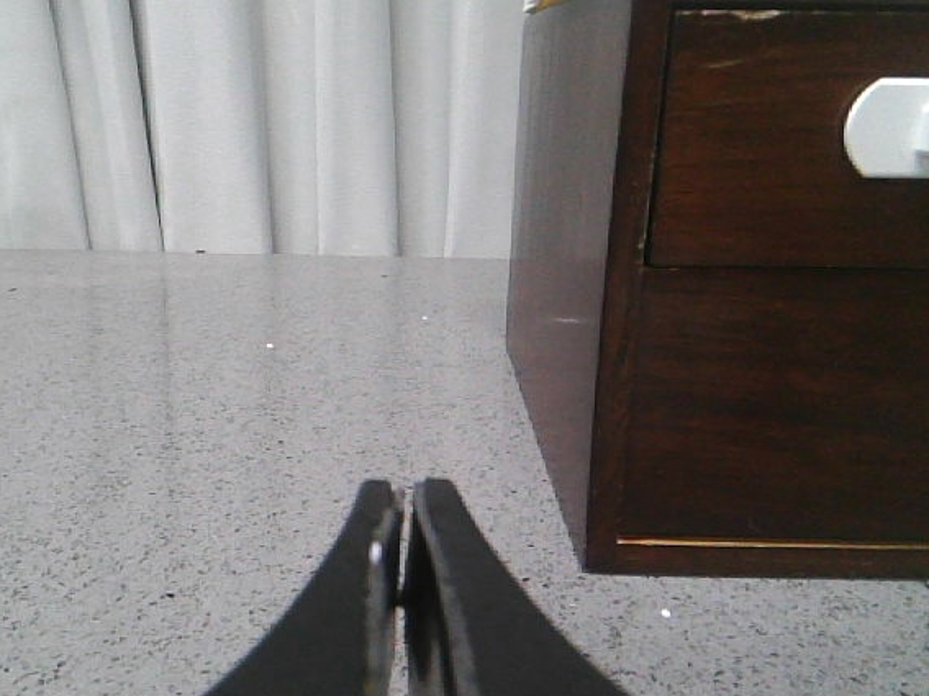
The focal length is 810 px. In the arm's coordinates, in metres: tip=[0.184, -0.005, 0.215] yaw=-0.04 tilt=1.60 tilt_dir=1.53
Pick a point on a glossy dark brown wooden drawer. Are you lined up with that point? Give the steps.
Glossy dark brown wooden drawer: at (774, 136)
Going straight down, the gripper lands: below the image
Offset right in the image ~ 0.117 m
Offset up in the image ~ 0.156 m
Image right, in the arm's axes = (cos(yaw), sin(yaw)) = (cos(-0.04), sin(-0.04)) = (0.999, -0.040)
Image up, in the arm's axes = (-sin(yaw), cos(yaw)) = (0.040, 0.999)
Move = offset right * image right + offset up * image up = 0.117 * (0.999, -0.040) + 0.156 * (0.040, 0.999) = (0.123, 0.151) m
Goal = tip + move = (0.184, -0.005) + (0.123, 0.151) = (0.307, 0.146) m
Length of the move = sqrt(0.123**2 + 0.151**2) = 0.195 m
Lined up (within 0.02 m)? 0.195 >= 0.02, so no
